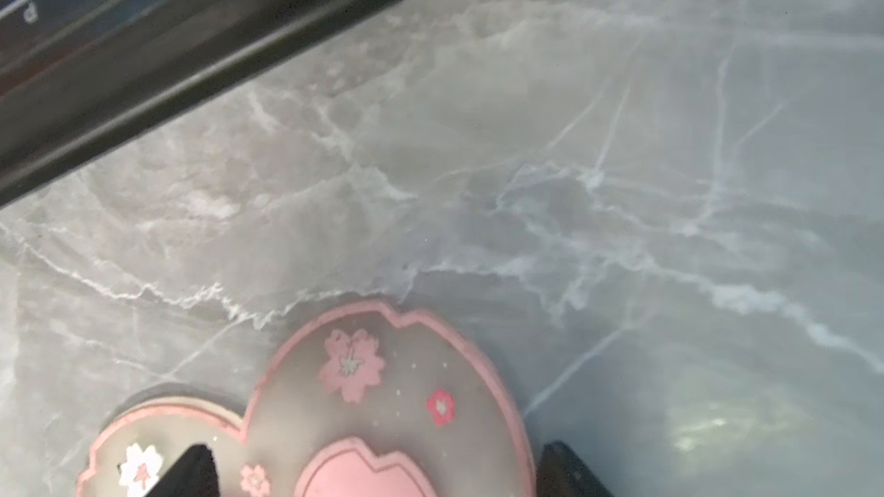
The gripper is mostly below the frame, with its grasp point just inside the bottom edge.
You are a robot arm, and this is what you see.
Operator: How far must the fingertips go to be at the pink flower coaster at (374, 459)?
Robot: 0.013 m.
